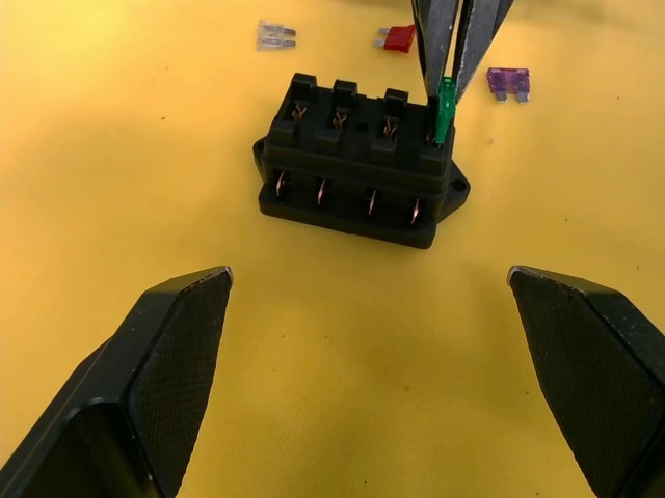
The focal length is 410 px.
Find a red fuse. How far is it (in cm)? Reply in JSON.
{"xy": [397, 38], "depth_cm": 20.8}
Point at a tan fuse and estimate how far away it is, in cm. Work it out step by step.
Location: (275, 35)
Edges: (257, 35), (295, 35)
Apparent span = 295 - 257 = 38 px
Real span ≈ 2.0 cm
Depth = focal length * real span / apparent span = 410 * 2.0 / 38 = 21.6 cm
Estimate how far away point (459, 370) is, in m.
0.126
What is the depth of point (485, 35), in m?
0.125
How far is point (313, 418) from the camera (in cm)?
12.0
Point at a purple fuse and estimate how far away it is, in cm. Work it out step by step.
Location: (508, 82)
Edges: (488, 84), (530, 85)
Apparent span = sqrt((530 - 488)^2 + (85 - 84)^2) = 42 px
Real span ≈ 2.0 cm
Depth = focal length * real span / apparent span = 410 * 2.0 / 42 = 19.5 cm
